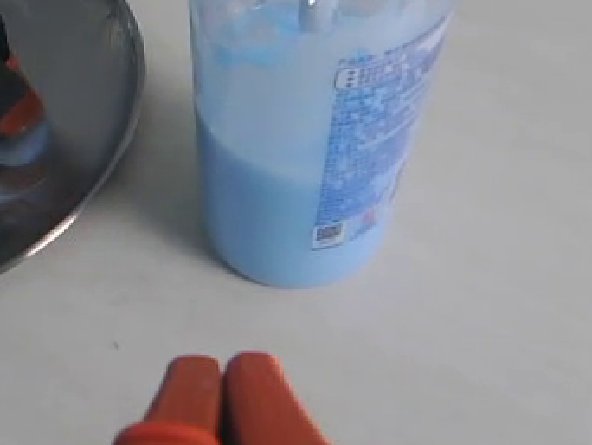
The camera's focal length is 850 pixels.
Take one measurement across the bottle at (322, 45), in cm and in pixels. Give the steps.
Physical span ≈ 8.2 cm
Opposite edges: (191, 45), (442, 45)
Span in pixels = 442 - 191 = 251 px
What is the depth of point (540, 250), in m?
0.383
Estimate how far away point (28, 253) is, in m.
0.365
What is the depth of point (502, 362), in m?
0.353
